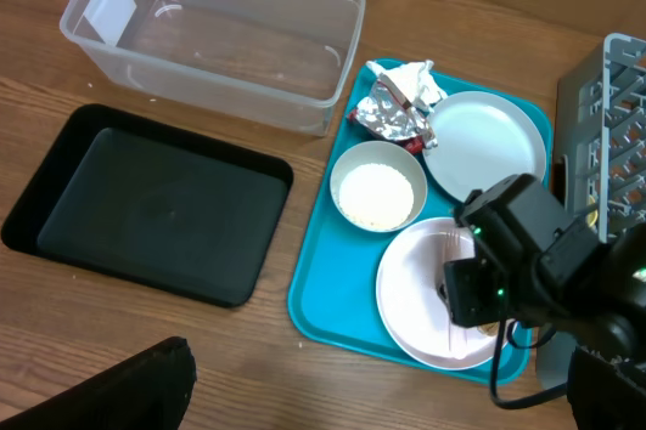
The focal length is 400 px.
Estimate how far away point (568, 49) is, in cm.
67.4
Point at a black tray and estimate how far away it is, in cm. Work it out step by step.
Pixel: (150, 205)
Opposite edges: (125, 277), (171, 127)
Span in the image = sqrt((171 - 125)**2 + (277 - 127)**2) = 157 px
Physical span ~ 19.0 cm
Depth = focal length * physical span / span in the image = 400 * 19.0 / 157 = 48.4 cm
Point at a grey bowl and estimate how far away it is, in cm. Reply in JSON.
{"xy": [371, 152], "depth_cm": 51.5}
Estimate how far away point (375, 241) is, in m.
0.510
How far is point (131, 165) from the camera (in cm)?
49.0
